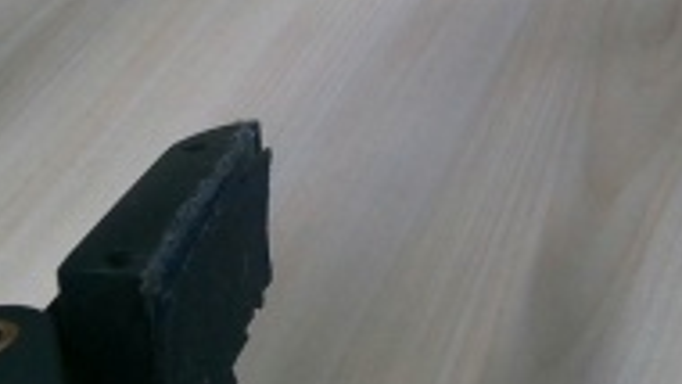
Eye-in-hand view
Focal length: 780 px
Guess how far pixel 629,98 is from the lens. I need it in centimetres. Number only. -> 19.1
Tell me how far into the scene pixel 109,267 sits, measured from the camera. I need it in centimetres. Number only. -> 7.3
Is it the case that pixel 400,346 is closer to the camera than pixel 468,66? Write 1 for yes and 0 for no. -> 1
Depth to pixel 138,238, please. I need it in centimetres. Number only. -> 7.7
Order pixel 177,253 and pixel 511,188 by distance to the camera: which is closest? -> pixel 177,253
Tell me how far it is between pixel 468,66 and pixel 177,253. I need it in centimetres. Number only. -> 13.9
